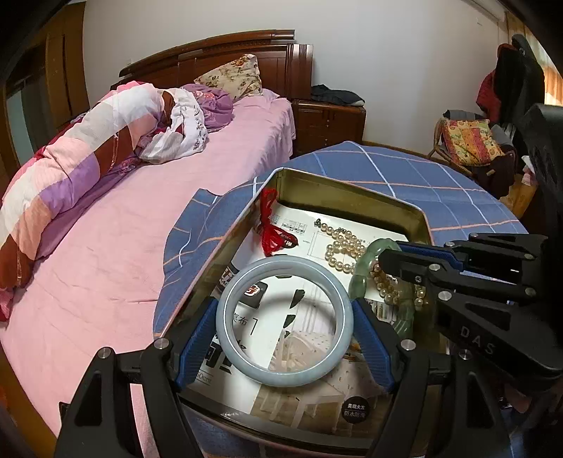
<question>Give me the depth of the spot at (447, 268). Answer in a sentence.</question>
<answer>It's roughly 4 inches from the lens.</answer>
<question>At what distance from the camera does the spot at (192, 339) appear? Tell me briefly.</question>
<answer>Looks like 3 inches.</answer>
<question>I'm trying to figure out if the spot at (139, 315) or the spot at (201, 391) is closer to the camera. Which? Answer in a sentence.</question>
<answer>That's the spot at (201, 391).</answer>
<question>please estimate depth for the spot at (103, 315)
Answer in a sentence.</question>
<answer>Its depth is about 11 inches.</answer>
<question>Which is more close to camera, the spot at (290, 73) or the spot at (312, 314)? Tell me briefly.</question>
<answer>The spot at (312, 314), I think.</answer>
